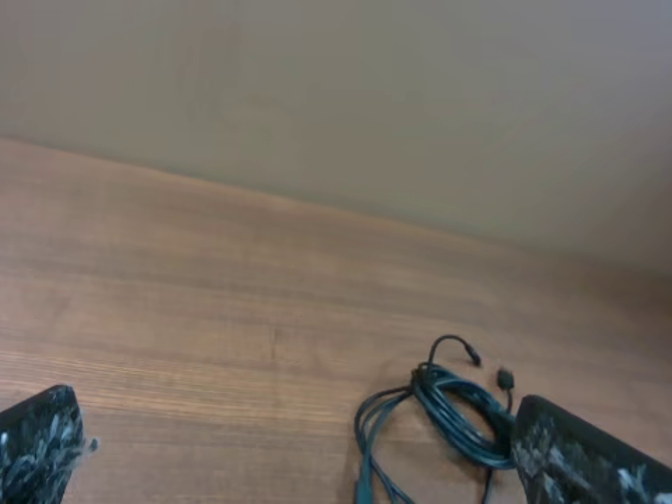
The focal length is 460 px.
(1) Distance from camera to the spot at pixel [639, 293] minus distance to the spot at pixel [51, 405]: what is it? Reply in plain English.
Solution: I'd say 25.6 inches.
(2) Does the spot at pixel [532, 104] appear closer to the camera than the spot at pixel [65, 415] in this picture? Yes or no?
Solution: no
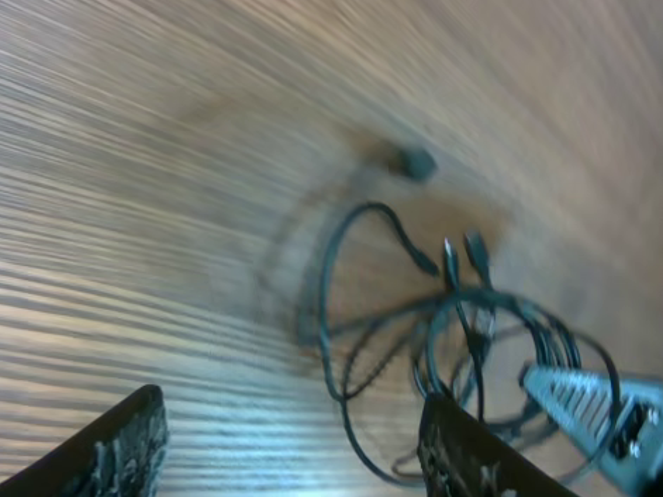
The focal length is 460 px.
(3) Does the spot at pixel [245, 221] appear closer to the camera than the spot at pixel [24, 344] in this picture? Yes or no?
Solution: no
